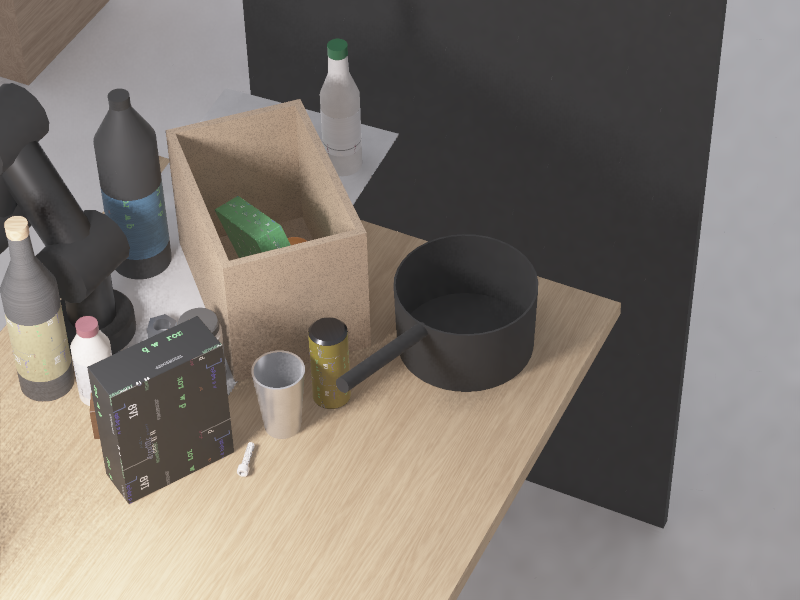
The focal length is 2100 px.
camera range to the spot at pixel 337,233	2.94 metres.
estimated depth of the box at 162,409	2.69 metres.
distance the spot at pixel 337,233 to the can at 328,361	0.22 metres.
